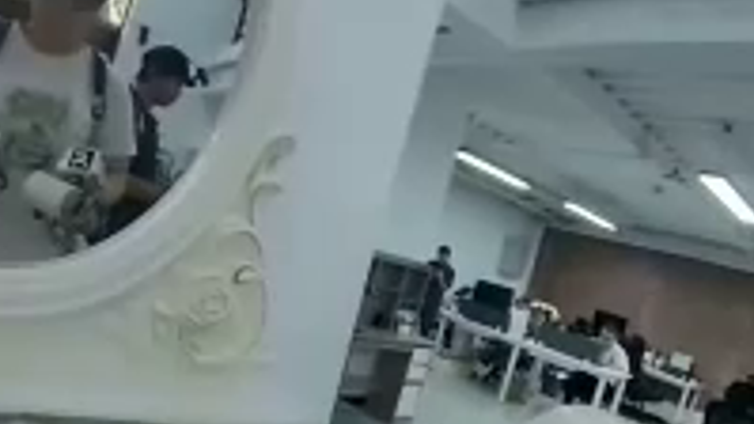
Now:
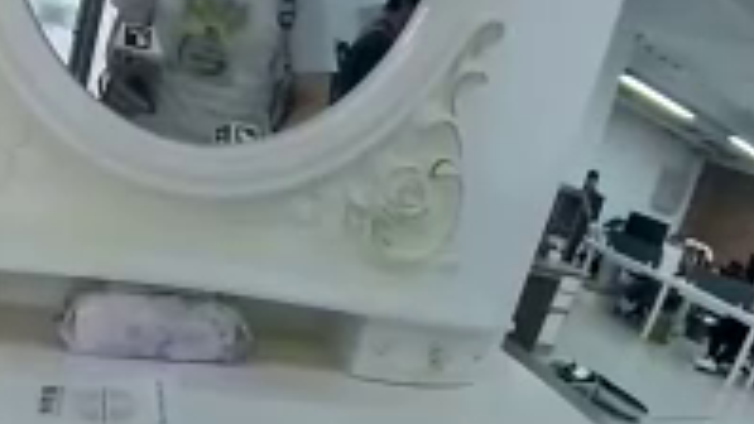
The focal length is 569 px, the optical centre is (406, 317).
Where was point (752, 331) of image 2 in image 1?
[601, 381]
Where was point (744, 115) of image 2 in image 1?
[575, 182]
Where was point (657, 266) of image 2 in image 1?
[506, 330]
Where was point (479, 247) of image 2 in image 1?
[288, 345]
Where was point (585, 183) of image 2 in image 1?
[434, 257]
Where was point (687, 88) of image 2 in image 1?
[521, 161]
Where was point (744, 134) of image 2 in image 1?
[577, 199]
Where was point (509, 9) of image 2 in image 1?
[300, 123]
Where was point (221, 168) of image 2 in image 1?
[27, 288]
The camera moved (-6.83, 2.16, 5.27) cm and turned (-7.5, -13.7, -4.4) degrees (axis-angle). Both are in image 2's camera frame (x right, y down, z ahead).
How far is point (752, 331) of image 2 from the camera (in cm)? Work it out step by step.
In image 1: (601, 381)
Lens distortion: too large to triangulate
Estimated depth ≈ 480.7 cm
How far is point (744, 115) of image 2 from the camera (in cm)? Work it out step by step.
In image 1: (575, 182)
Lens distortion: too large to triangulate
Estimated depth ≈ 436.9 cm
